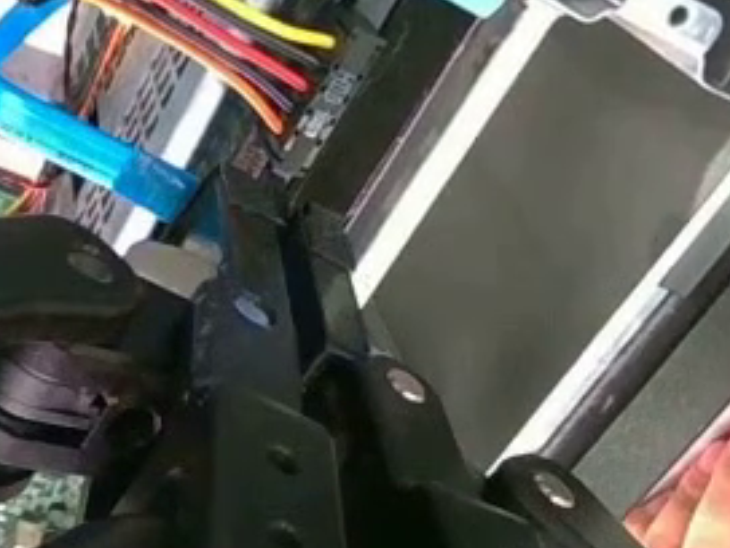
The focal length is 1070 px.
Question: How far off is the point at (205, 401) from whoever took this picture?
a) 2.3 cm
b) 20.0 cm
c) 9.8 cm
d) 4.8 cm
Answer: c) 9.8 cm

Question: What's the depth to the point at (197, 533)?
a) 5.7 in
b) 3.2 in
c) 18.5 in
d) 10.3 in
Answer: b) 3.2 in

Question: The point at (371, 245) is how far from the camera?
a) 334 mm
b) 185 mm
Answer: b) 185 mm

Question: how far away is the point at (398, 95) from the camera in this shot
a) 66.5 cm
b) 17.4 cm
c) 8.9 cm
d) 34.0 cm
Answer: b) 17.4 cm

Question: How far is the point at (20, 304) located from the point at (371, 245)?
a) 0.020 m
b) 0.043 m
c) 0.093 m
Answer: c) 0.093 m

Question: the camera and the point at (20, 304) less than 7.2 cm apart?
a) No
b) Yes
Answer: a) No

